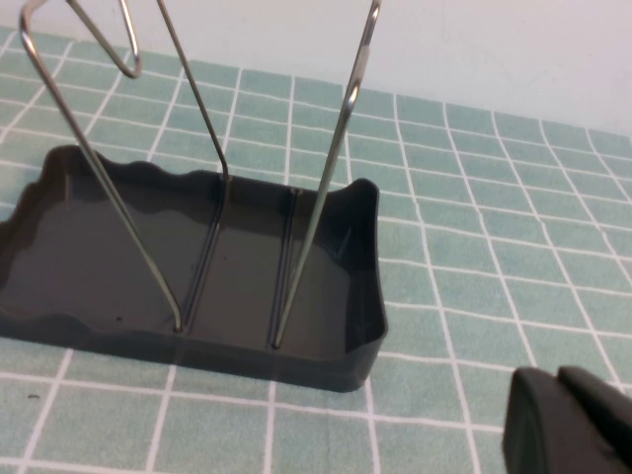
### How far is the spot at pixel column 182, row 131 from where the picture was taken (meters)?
0.480

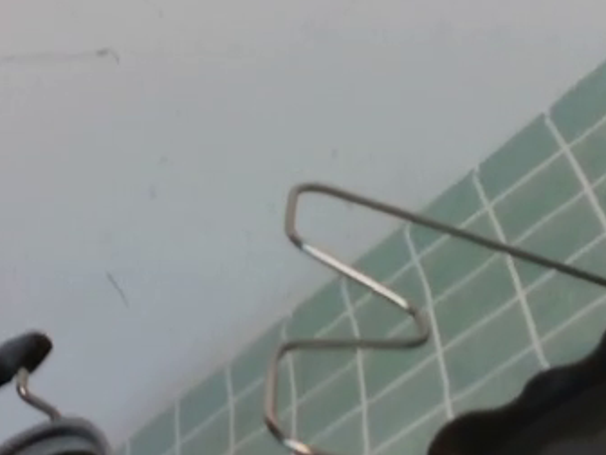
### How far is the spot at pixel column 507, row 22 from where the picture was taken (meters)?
0.605

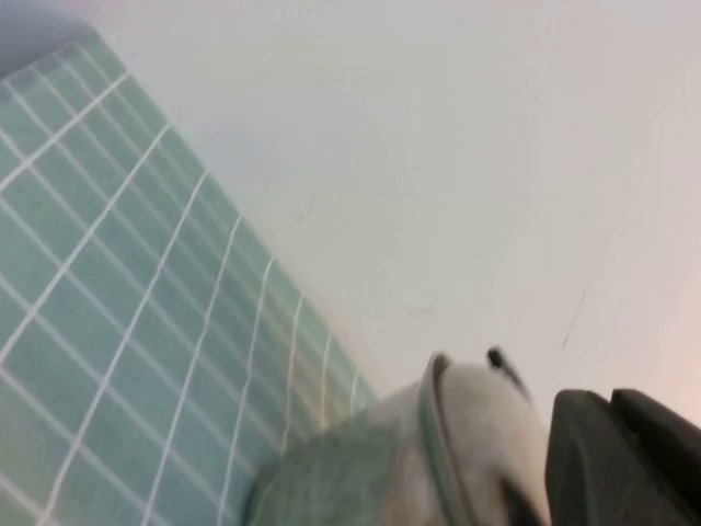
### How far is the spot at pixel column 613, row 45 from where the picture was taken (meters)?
0.550

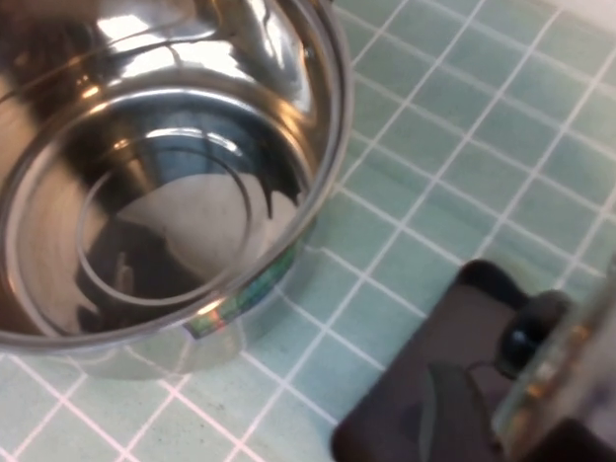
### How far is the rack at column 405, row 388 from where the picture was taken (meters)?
0.347

